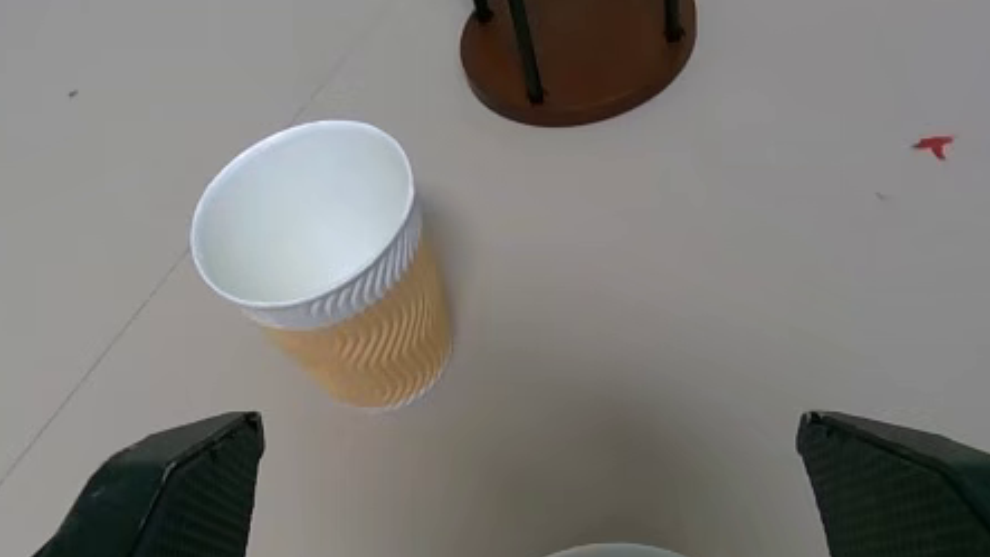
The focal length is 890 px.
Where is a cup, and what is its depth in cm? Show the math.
Position in the image: (309, 235)
Edge pixels: (279, 133), (357, 406)
Apparent size = √((357 − 279)² + (406 − 133)²) = 284 px
Real size ≈ 9.7 cm
Depth = focal length × real size ÷ apparent size = 890 × 9.7 ÷ 284 = 30.4 cm
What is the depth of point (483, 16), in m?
0.404
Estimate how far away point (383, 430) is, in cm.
32.4
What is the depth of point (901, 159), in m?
0.316
